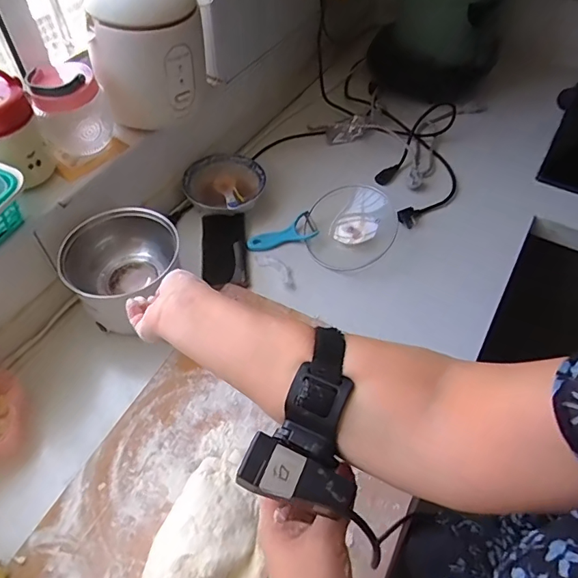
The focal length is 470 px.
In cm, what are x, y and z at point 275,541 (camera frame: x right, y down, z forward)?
(-0.9, 16.6, 31.3)

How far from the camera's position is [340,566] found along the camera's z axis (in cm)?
29.6

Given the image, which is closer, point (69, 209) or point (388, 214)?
point (69, 209)

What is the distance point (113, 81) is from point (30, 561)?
25.11 inches

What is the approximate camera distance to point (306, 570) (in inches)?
11.64

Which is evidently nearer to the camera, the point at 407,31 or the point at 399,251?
the point at 399,251

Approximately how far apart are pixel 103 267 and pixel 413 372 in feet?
1.792

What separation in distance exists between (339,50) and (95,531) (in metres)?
1.118

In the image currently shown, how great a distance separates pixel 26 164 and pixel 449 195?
731 mm

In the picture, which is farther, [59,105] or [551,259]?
[551,259]

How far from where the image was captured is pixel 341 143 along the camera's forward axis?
3.378 ft

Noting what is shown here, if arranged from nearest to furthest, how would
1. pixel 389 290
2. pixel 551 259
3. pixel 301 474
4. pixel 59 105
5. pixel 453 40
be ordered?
1. pixel 301 474
2. pixel 59 105
3. pixel 389 290
4. pixel 551 259
5. pixel 453 40

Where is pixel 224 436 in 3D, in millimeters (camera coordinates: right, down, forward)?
(-83, 189, 601)

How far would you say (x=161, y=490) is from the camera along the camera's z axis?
561 mm

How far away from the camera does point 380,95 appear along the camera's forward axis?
1087mm

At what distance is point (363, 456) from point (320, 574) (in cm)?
7.6

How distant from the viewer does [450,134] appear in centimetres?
102.1

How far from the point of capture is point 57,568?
50.7 centimetres

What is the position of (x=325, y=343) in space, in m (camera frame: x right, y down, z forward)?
(0.024, 0.037, 0.316)

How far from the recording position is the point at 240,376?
334 mm

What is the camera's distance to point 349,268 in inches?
31.28

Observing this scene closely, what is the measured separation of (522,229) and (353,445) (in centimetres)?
76.6

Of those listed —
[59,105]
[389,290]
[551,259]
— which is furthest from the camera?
[551,259]
